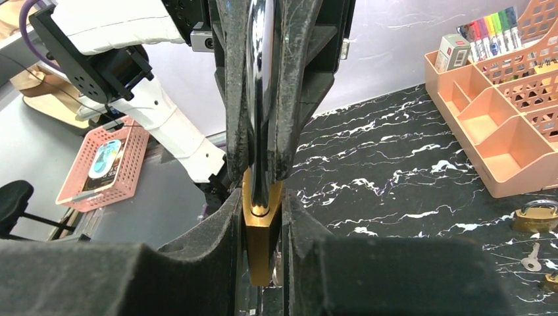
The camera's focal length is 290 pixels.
Operator: Approach-axis distance from fingertips to the key @ (x=530, y=261), please. In cm, please. Digits only.
Robot: 5.3
Operator: left or right of the gripper, the brass padlock @ (x=537, y=214)?
Robot: right
Operator: what is distance of the brass padlock @ (x=537, y=214) to the camera
In cm, please. Digits only.
Robot: 37.9
Operator: Left of the end effector or right of it, where's the key @ (x=530, y=261)?
Robot: right
